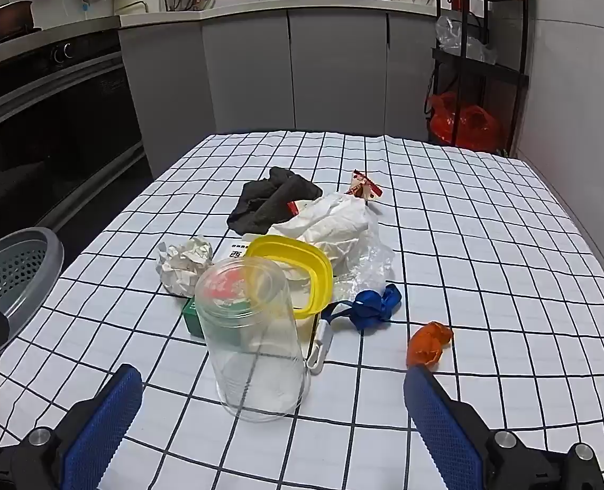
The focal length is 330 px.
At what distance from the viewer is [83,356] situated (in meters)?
0.228

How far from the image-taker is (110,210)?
77.3 cm

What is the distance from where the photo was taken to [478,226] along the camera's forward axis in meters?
0.373

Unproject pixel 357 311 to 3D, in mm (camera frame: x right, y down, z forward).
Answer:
(42, 49, 240)

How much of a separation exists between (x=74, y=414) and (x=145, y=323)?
0.695 ft

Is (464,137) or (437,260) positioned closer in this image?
(437,260)

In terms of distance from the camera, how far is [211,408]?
0.198m

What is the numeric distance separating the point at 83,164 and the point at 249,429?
75.4cm

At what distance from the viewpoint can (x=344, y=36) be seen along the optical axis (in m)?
1.011

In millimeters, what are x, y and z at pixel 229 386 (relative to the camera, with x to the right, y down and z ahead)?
(-43, 85, 178)

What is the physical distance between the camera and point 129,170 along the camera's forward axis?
2.722 ft

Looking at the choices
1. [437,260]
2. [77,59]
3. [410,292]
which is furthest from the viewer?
[77,59]

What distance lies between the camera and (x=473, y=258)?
0.323 metres

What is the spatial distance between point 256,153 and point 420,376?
51.2cm

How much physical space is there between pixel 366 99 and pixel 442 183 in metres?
0.827

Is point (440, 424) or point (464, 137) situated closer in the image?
point (440, 424)

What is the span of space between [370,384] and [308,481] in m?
0.083

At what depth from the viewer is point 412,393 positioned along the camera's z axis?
4.00 inches

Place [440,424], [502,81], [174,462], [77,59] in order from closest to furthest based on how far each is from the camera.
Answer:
[440,424] → [174,462] → [77,59] → [502,81]

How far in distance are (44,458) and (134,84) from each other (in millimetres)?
998

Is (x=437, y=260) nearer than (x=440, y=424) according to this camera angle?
No

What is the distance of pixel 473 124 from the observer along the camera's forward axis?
795 millimetres

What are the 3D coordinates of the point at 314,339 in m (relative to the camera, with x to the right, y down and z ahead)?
(0.010, 0.068, 0.228)
